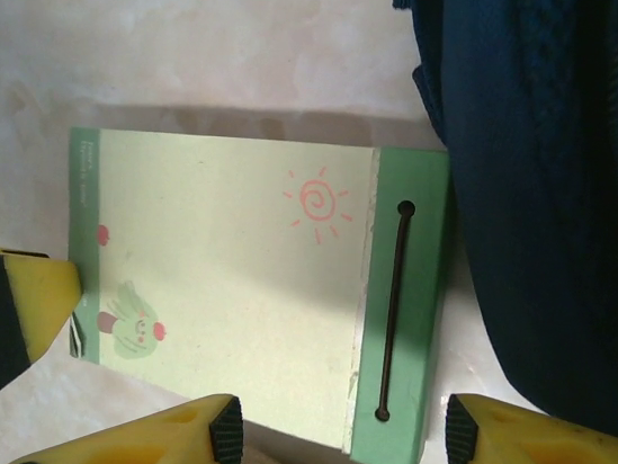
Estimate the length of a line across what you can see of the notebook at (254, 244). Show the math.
Real size ≈ 8.8 cm
Edge pixels: (243, 414), (262, 140)
Size in pixels = √((262 - 243)² + (414 - 140)²) = 275 px
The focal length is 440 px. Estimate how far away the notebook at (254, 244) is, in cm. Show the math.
Distance = focal length · real size / size in pixels = 440 · 8.8 / 275 = 14.1 cm
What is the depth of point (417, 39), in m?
0.11
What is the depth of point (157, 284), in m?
0.15
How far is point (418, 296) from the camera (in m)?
0.12
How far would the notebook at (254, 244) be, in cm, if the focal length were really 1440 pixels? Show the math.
Distance = focal length · real size / size in pixels = 1440 · 8.8 / 275 = 46.1 cm
